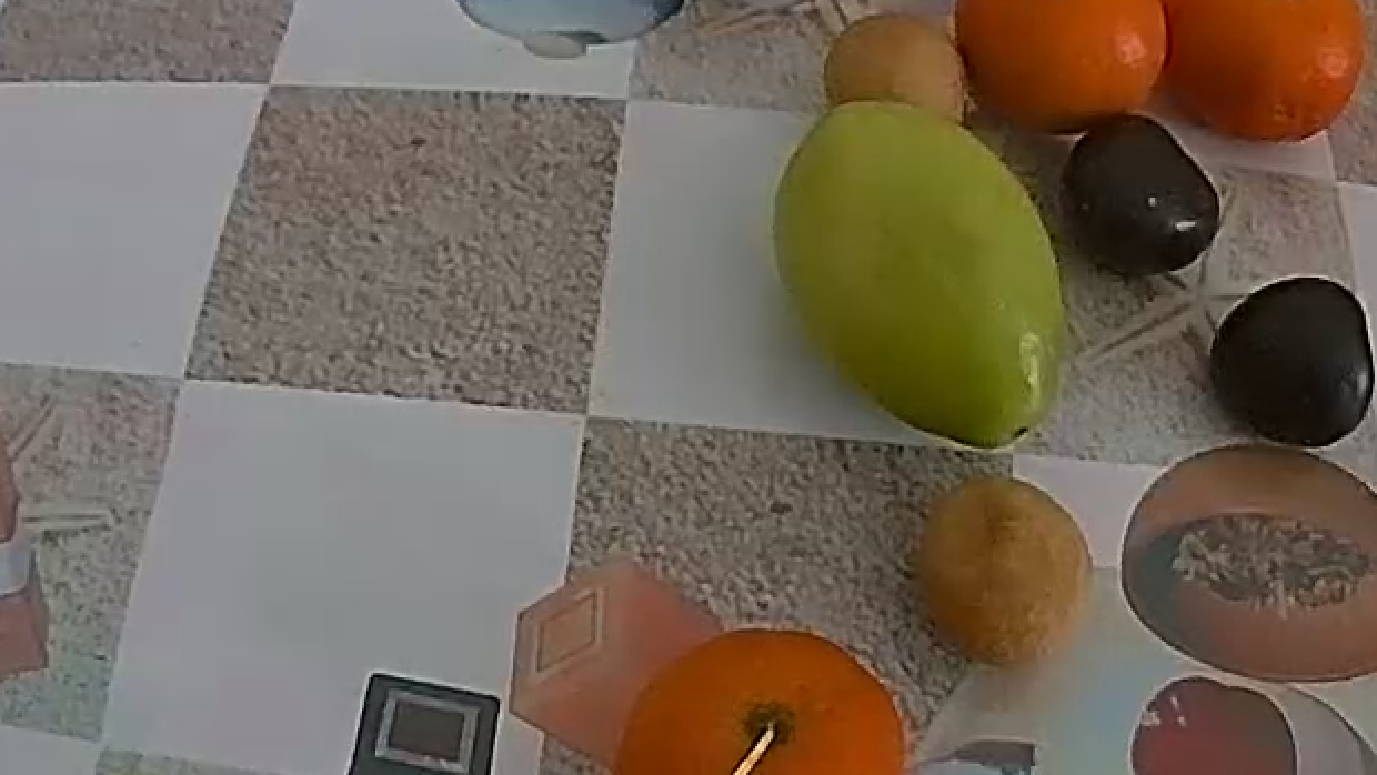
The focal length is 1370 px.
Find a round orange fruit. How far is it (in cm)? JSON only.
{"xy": [765, 753], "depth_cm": 15.8}
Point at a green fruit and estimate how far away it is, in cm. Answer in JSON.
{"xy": [913, 254], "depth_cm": 18.1}
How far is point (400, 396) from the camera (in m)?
0.214
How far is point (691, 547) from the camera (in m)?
0.201
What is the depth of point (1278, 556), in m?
0.192
